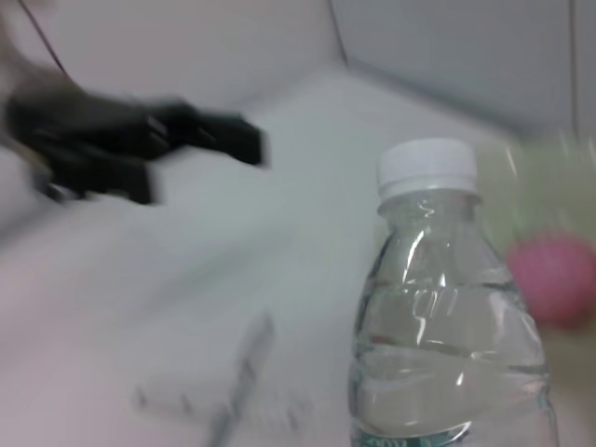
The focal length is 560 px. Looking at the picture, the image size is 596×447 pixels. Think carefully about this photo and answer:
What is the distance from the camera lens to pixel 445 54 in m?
0.630

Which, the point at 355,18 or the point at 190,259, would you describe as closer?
the point at 190,259

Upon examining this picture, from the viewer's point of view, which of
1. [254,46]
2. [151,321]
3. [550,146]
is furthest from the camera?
[254,46]

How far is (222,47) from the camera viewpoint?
785 millimetres

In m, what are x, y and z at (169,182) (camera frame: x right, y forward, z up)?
(-0.174, 0.728, 0.054)

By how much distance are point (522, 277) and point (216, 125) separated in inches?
9.50

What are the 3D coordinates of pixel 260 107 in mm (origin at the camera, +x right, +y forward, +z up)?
(-64, 825, 171)

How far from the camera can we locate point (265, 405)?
419 mm

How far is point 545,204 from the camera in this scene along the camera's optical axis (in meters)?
0.463

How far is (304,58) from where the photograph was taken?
83.5cm

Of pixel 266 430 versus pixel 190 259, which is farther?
pixel 190 259

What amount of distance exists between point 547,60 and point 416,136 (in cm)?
16.4

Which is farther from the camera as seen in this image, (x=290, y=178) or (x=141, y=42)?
(x=141, y=42)

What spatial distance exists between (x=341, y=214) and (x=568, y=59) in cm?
24.4

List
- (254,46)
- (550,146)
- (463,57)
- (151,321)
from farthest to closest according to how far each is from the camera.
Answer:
(254,46) > (463,57) > (151,321) > (550,146)

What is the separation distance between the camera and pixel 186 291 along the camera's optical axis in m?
0.549

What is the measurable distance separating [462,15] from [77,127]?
1.295 ft

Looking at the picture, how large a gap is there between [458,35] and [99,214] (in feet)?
1.567

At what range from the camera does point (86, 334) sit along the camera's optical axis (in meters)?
0.544

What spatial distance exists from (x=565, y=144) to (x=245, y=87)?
19.56 inches

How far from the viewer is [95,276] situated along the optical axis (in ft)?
2.021

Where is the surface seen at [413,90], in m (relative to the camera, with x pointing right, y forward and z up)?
(0.140, 0.722, 0.171)

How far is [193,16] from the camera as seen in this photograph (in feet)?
2.459
